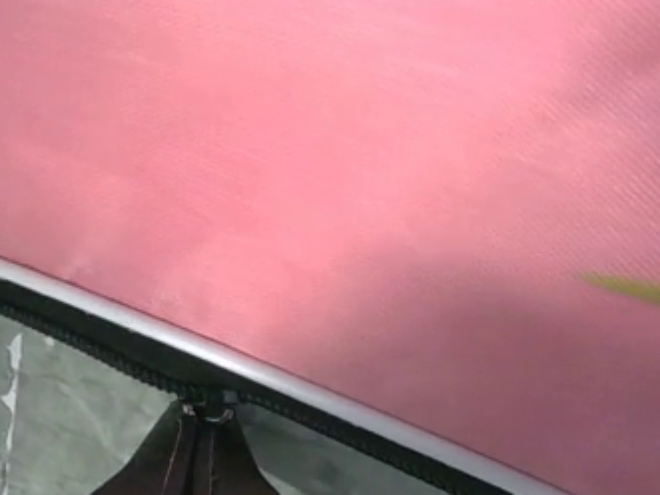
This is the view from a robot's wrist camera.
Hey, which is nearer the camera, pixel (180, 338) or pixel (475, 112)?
pixel (475, 112)

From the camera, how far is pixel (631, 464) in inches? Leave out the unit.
4.4

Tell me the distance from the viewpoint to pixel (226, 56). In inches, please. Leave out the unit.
4.4

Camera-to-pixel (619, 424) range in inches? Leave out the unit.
4.4

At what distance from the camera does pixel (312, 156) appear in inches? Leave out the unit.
4.5

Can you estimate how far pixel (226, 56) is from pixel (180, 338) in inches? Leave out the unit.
1.8

